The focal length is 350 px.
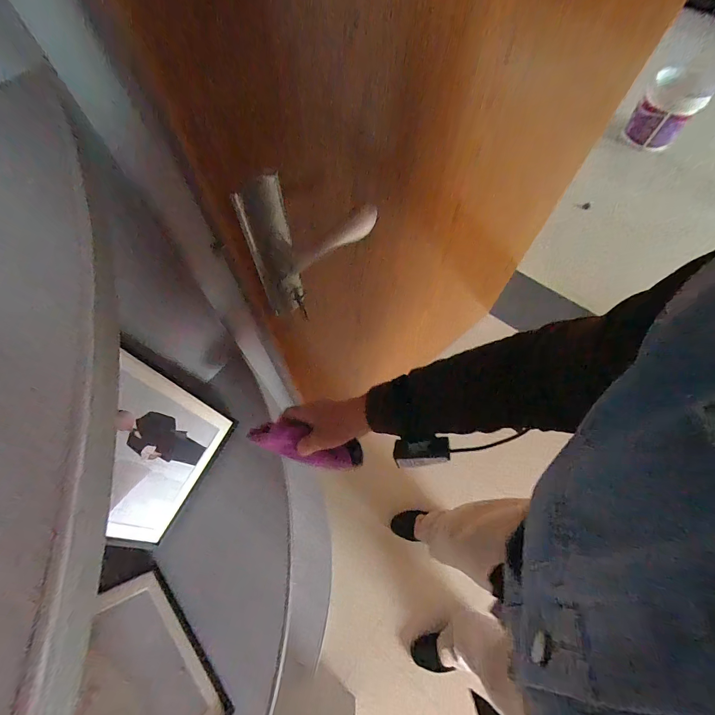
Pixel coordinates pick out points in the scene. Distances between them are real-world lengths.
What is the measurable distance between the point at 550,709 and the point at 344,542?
1007mm

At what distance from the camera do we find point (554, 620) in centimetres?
19.0

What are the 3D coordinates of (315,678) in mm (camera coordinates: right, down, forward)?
(-109, 836, 912)

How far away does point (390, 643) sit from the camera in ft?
3.287

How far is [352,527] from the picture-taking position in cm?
111.2

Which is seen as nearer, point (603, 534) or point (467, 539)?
point (603, 534)

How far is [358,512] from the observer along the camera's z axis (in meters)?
1.126

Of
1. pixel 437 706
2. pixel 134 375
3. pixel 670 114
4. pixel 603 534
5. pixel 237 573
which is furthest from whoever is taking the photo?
pixel 670 114

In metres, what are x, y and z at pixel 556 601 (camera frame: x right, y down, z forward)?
(0.109, 0.134, 0.191)

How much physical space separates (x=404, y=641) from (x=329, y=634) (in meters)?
0.221

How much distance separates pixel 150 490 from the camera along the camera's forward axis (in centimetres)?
46.3

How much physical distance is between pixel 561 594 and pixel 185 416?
18.01 inches

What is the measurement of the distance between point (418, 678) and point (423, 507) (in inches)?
17.13

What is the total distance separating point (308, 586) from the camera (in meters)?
1.020

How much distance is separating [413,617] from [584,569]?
108.5 cm

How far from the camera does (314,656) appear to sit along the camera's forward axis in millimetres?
940

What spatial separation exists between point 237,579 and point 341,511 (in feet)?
2.084

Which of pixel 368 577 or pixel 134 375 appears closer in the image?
pixel 134 375

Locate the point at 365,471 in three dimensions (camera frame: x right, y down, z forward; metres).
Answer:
(0.025, 0.370, 1.139)

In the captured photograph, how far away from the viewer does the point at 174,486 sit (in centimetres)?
49.4

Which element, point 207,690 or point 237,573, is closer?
point 207,690

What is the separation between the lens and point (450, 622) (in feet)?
3.394

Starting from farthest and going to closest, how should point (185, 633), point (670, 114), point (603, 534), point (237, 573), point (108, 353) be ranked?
point (670, 114), point (237, 573), point (185, 633), point (603, 534), point (108, 353)
